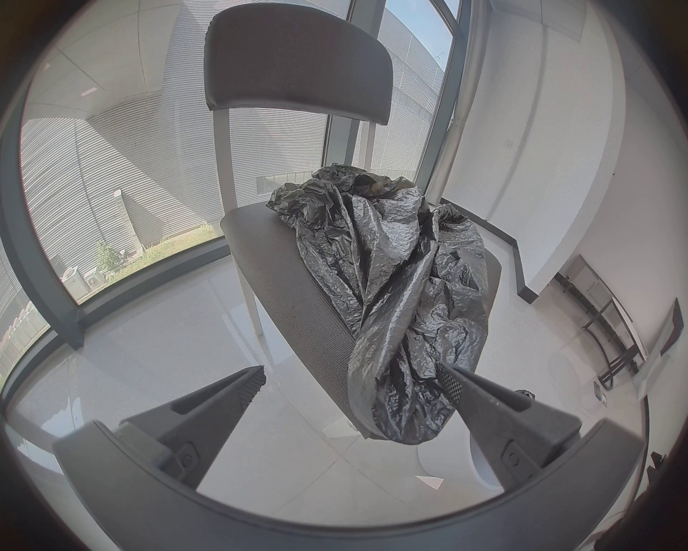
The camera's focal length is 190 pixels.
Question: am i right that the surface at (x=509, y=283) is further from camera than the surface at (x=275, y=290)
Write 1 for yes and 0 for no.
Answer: 1

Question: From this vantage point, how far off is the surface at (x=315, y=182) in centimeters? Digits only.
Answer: 21.1

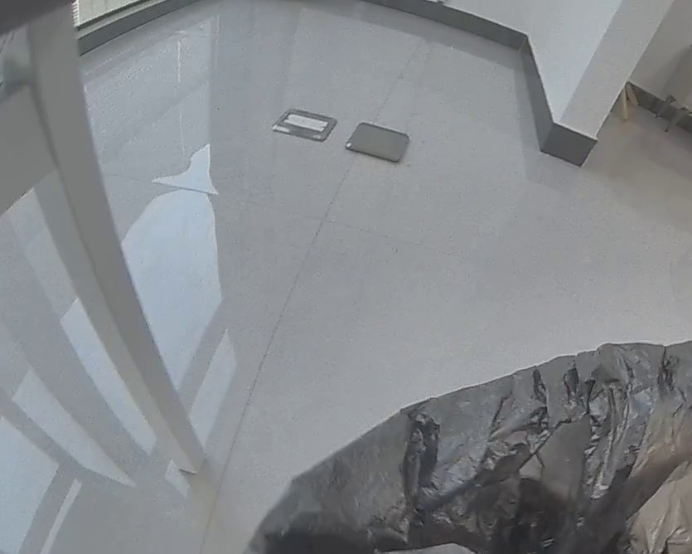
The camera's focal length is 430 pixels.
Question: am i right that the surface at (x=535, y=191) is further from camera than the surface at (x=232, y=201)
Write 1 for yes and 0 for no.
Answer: 1

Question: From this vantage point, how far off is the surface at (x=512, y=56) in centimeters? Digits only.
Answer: 184.0

